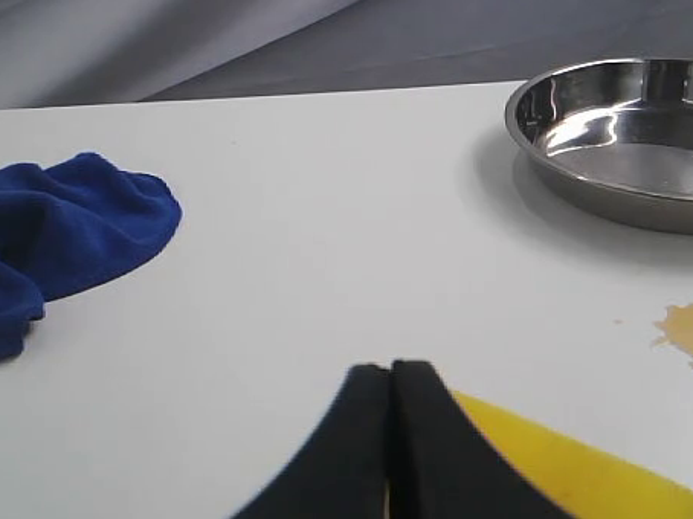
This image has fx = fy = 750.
Find the crumpled blue cloth and give the pixel.
(22,241)
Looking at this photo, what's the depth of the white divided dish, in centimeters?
Not in the image
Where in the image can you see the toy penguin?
Not in frame
I need to know: is pixel (501,388) over 24 cm from the camera? True or false?
True
What distance separates pixel (470,266) from the camera, in centimeters?
45.1
